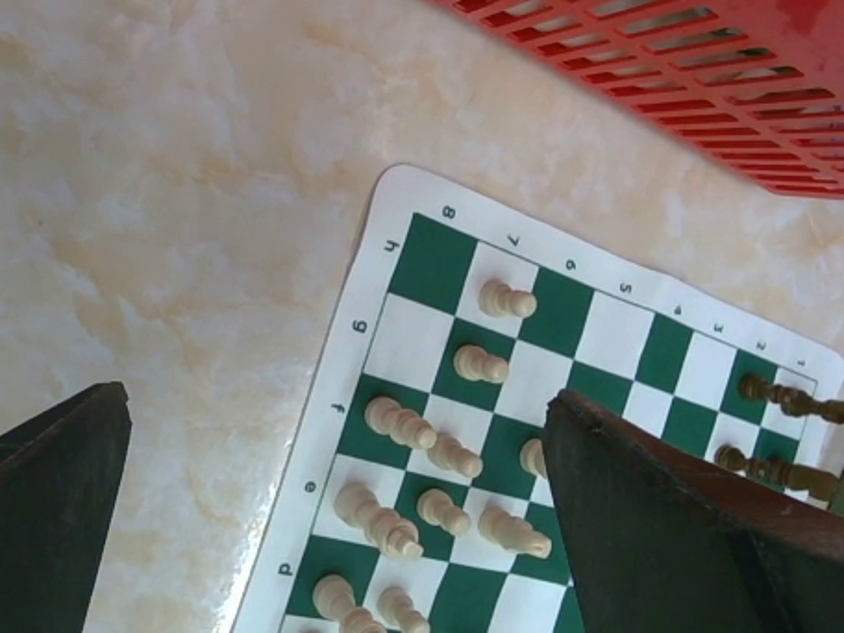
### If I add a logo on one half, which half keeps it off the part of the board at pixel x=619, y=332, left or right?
left

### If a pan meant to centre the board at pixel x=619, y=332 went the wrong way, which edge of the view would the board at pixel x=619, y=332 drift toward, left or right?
right

